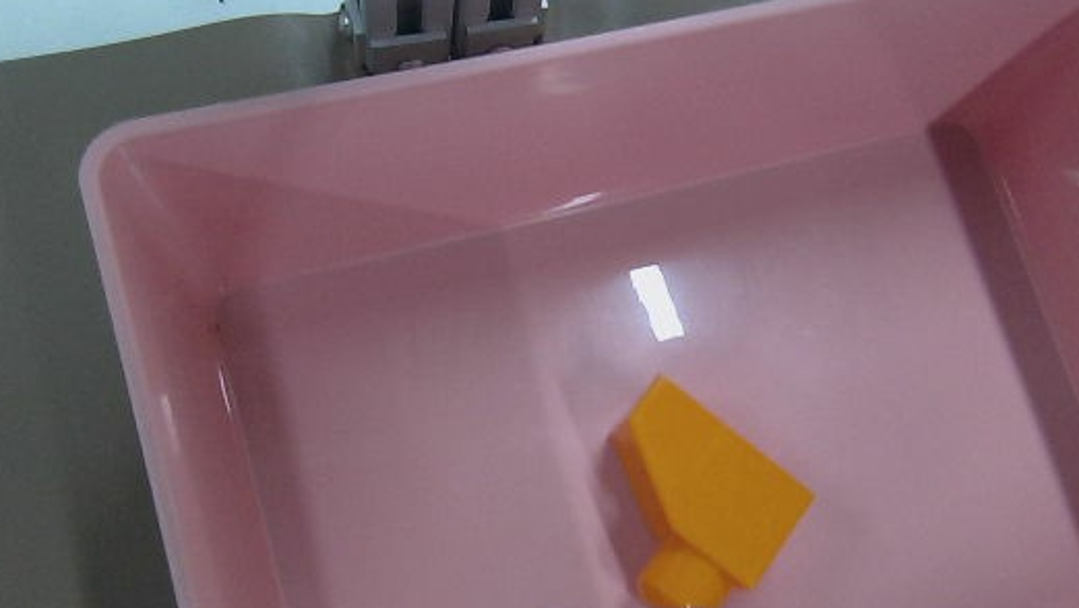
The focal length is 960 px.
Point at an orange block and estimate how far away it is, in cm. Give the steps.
Location: (722, 505)
Edges: (622, 462), (764, 573)
Size in pixels = sqrt((764 - 622)^2 + (573 - 462)^2) = 180 px
Actual size ≈ 5.7 cm
Distance from the camera = focal length * actual size / size in pixels = 960 * 5.7 / 180 = 30.4 cm
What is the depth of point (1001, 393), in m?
0.36
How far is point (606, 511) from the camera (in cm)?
33.0
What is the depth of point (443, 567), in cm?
31.7
